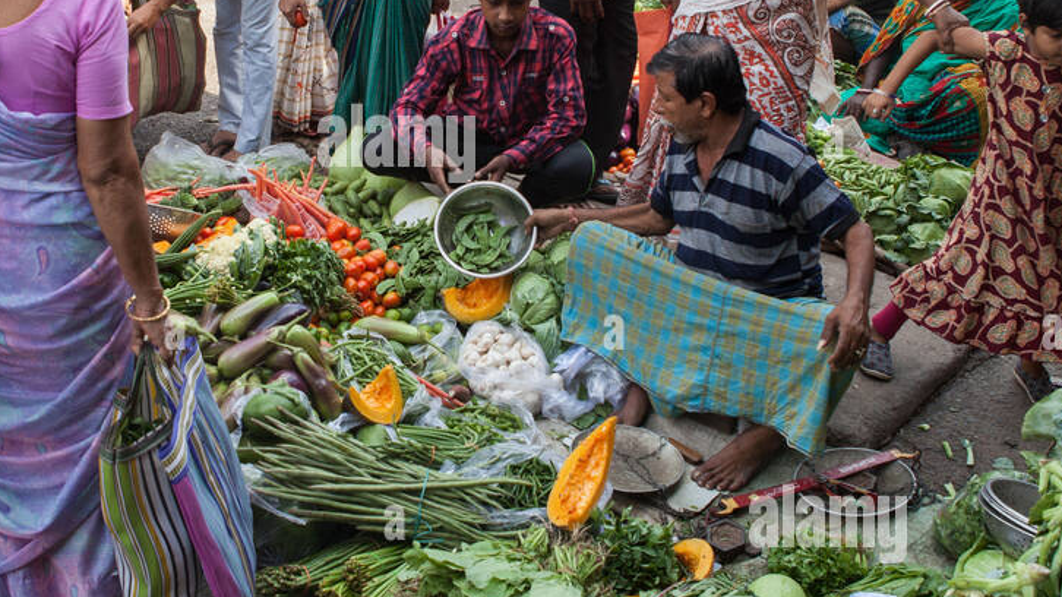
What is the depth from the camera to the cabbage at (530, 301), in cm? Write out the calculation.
Edge pixels: (533, 270), (533, 331)
True size across the line of sight: about 19.9 cm
Size in the image = 331 - 270 = 61 px
Focal length: about 1240 px
Depth = focal length * true size / size in the image = 1240 * 19.9 / 61 = 404.5 cm
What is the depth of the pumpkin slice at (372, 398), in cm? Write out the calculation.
Edge pixels: (385, 365), (385, 424)
True size across the line of sight: about 17.1 cm
Size in the image = 424 - 365 = 59 px
Depth = focal length * true size / size in the image = 1240 * 17.1 / 59 = 359.4 cm
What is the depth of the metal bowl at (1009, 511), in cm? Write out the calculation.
Edge pixels: (1010, 477), (1010, 553)
True size across the line of sight: about 18.6 cm
Size in the image = 553 - 477 = 76 px
Depth = focal length * true size / size in the image = 1240 * 18.6 / 76 = 303.5 cm
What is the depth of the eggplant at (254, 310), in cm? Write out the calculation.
Edge pixels: (221, 336), (274, 290)
True size across the line of sight: about 21.2 cm
Size in the image = sqrt((274 - 221)^2 + (336 - 290)^2) = 70 px
Depth = focal length * true size / size in the image = 1240 * 21.2 / 70 = 375.5 cm
